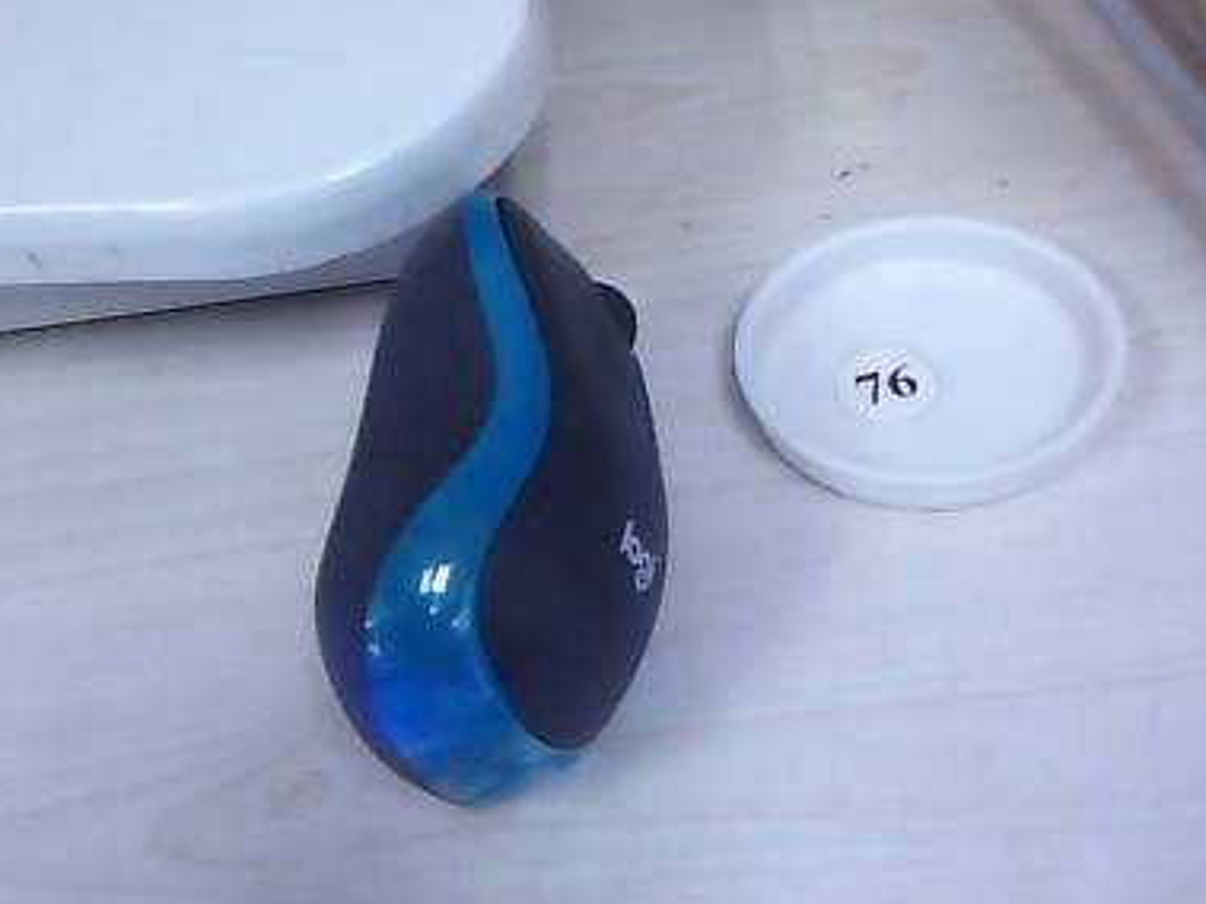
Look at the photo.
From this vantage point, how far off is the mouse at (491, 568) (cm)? 18.5 centimetres
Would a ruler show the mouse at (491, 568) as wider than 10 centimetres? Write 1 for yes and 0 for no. 0
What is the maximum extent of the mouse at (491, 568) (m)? 0.079 metres
